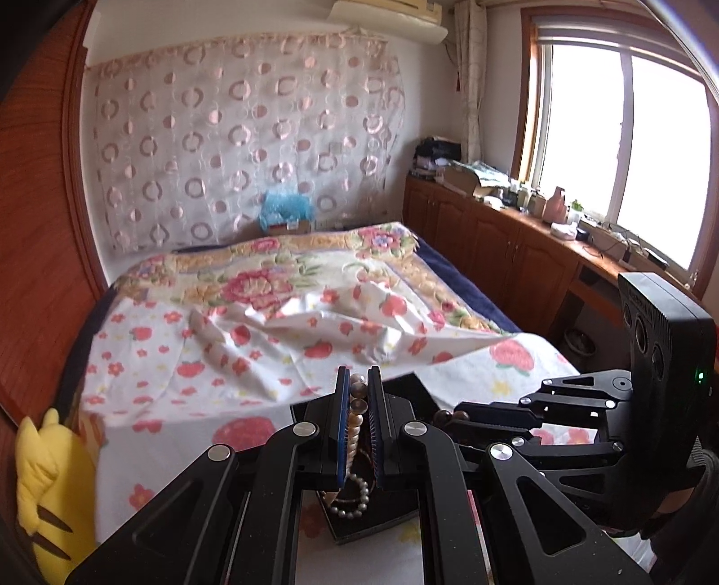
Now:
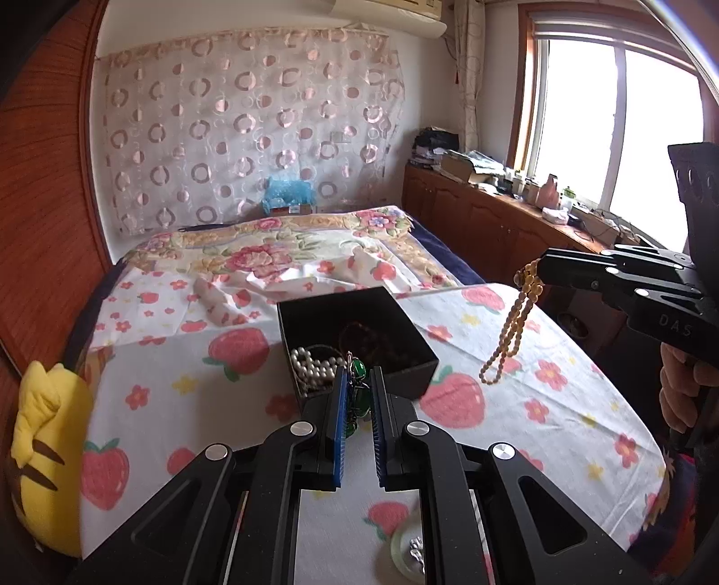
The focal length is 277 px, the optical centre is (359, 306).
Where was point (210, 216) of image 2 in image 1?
[205, 232]
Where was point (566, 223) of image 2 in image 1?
[575, 238]
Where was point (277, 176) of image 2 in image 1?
[274, 190]
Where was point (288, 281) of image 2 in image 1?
[290, 316]
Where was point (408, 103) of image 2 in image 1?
[408, 112]
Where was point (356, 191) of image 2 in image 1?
[356, 205]
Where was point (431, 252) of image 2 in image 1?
[439, 275]
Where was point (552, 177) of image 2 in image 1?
[559, 189]
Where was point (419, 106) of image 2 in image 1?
[420, 115]
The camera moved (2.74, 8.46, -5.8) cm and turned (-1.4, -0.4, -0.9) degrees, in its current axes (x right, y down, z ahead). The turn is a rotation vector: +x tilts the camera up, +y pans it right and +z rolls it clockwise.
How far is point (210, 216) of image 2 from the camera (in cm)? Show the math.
Match in image 1: (205, 232)
Lens distortion: too large to triangulate
Depth ~ 175.0 cm
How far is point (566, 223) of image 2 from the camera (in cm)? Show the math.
Match in image 1: (575, 238)
Lens distortion: too large to triangulate
Depth ~ 114.8 cm
